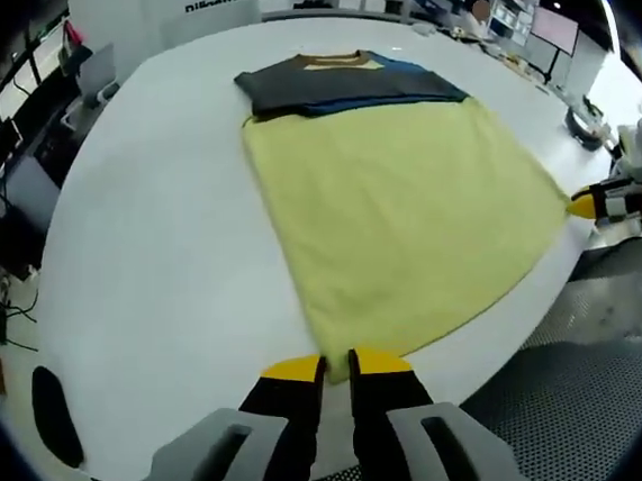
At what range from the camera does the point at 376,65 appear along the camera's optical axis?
1.051ft

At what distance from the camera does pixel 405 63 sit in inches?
13.53

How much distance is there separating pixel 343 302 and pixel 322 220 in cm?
5.9

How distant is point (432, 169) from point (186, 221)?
0.706ft

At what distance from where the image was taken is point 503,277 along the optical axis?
14.6 centimetres

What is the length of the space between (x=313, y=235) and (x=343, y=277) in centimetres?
3.5

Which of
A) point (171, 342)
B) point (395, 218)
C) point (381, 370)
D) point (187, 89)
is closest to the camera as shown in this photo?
point (381, 370)

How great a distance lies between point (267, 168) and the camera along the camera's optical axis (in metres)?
0.19

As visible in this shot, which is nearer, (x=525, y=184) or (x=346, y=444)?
(x=346, y=444)

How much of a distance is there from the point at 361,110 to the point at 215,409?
11.69 inches

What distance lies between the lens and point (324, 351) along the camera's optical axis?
124mm

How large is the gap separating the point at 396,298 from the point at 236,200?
0.13 meters

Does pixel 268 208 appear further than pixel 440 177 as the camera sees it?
No

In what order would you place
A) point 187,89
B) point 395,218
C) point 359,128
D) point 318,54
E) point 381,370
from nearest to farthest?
point 381,370 → point 395,218 → point 359,128 → point 187,89 → point 318,54

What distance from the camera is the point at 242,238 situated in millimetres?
158

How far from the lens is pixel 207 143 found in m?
0.21

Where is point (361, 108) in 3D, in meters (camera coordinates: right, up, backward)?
(0.045, 0.150, -0.238)

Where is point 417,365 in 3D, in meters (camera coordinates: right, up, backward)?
(0.057, -0.074, -0.119)

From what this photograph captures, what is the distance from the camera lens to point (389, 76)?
0.953ft

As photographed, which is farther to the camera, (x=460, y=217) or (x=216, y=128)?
(x=216, y=128)

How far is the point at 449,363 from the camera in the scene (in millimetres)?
118

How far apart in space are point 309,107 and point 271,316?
0.20 metres

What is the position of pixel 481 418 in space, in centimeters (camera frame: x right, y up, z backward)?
(10.6, -11.7, -9.6)
